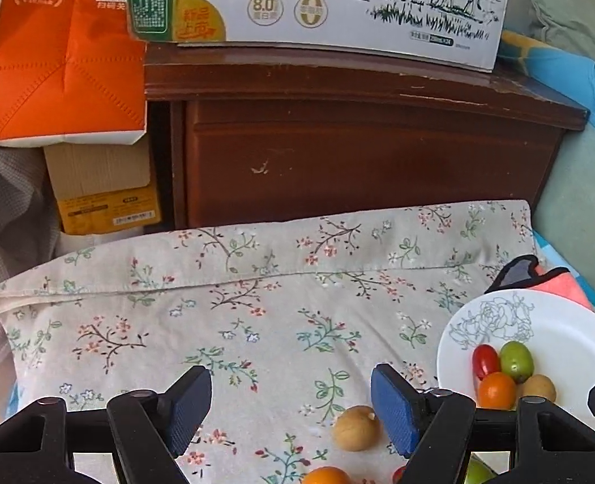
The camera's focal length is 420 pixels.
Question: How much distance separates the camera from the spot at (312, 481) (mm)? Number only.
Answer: 193

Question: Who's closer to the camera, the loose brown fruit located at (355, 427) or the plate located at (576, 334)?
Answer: loose brown fruit

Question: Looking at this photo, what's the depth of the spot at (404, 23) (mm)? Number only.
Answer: 363

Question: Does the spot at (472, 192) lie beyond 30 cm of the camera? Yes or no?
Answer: Yes.

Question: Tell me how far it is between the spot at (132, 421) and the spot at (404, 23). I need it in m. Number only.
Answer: 0.402

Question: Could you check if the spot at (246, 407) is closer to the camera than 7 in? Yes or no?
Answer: No.

